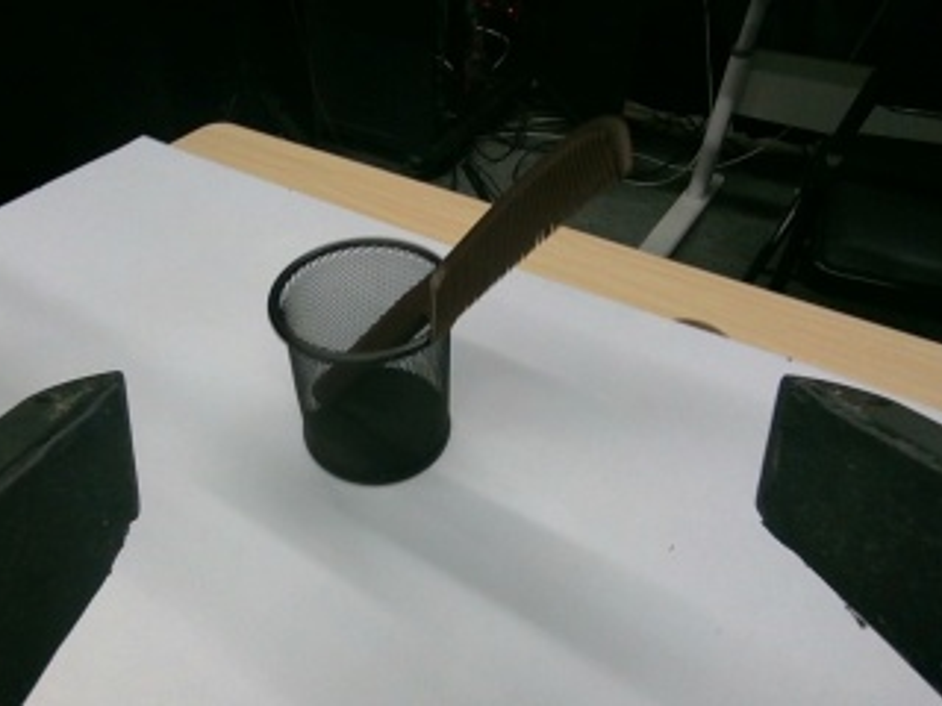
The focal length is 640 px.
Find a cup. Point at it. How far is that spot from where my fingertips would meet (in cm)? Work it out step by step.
Where the fingertips would meet: pixel (437, 389), depth ≈ 11.2 cm
Cup: pixel (372, 392), depth ≈ 28.6 cm
Forward = object depth - fingertip depth = 28.6 - 11.2 = 17.4 cm
Right of the fingertips ≈ -1.5 cm
Down from the fingertips ≈ 1.2 cm
Straight-line distance = √(forward² + right² + down²) = √(17.4² + (-1.5)² + 1.2²) = 17.5 cm
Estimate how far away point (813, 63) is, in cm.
134.0
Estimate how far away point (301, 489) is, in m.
0.34
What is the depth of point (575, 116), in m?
1.95
